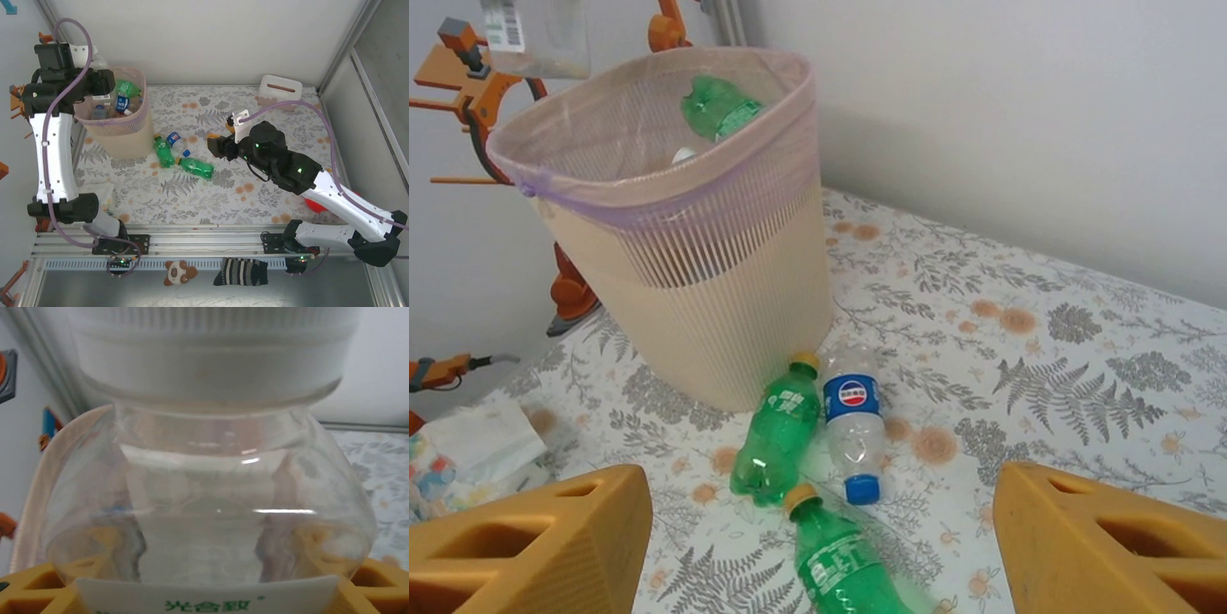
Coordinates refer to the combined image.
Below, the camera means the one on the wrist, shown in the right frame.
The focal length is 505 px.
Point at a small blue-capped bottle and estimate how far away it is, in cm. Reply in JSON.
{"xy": [855, 442], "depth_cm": 45.8}
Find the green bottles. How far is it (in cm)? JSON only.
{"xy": [777, 435], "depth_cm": 46.6}
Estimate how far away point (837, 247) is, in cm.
74.0
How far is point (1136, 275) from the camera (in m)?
0.65
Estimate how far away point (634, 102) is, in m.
0.55
